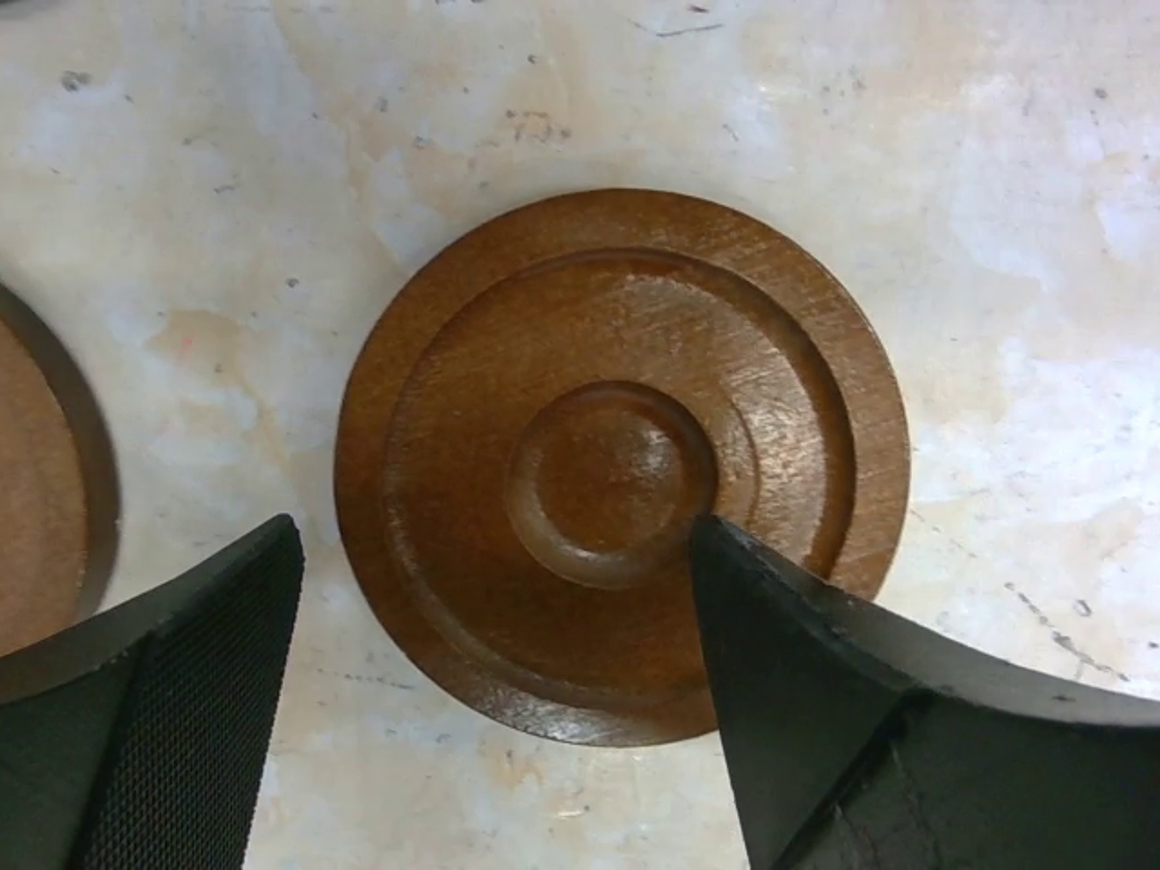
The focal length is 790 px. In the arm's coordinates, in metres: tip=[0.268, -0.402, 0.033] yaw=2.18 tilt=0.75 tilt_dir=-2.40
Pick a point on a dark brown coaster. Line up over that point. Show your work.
Dark brown coaster: pixel (624, 376)
Spot straight below the gripper: (500, 527)
Error right in the picture: about 0.025 m
Error up in the picture: about 0.030 m
Picture right, in the arm's axes = (cos(yaw), sin(yaw)) = (cos(2.18), sin(2.18)) = (-0.572, 0.820)
Picture up, in the arm's axes = (-sin(yaw), cos(yaw)) = (-0.820, -0.572)
Move = error right * picture right + error up * picture up = 0.025 * (-0.572, 0.820) + 0.030 * (-0.820, -0.572) = (-0.039, 0.003) m
New position = tip + move = (0.268, -0.402) + (-0.039, 0.003) = (0.229, -0.399) m
Distance to move = sqrt((-0.039)^2 + 0.003^2) = 0.039 m
Lined up already (within 0.02 m)? 0.039 >= 0.02, so no
